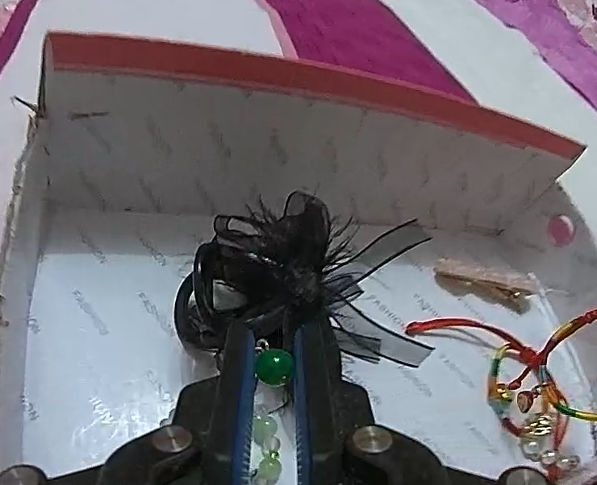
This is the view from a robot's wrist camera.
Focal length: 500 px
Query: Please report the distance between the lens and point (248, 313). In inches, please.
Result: about 7 inches
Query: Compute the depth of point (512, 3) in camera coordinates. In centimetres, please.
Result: about 92 centimetres
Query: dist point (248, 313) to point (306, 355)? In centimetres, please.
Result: about 7 centimetres
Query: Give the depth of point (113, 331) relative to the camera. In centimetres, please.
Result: about 17 centimetres
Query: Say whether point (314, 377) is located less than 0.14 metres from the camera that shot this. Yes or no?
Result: yes
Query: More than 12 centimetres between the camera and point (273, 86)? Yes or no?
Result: yes
